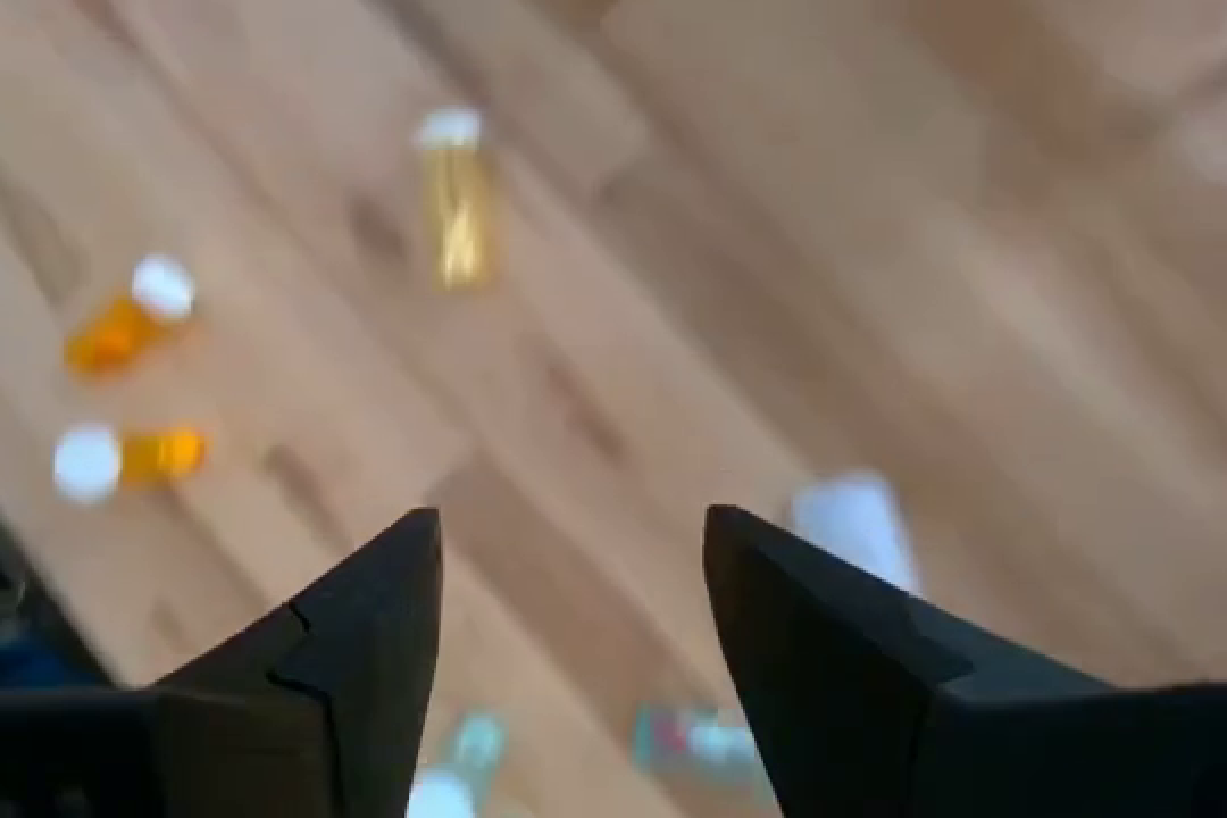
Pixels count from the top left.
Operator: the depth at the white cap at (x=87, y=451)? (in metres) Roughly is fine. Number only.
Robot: 0.29
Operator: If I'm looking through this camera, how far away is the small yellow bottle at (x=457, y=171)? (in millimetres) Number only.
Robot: 298
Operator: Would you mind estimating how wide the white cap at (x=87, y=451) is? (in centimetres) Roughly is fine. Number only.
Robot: 3
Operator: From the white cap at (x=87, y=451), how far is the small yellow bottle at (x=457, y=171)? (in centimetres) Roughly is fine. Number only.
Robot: 18
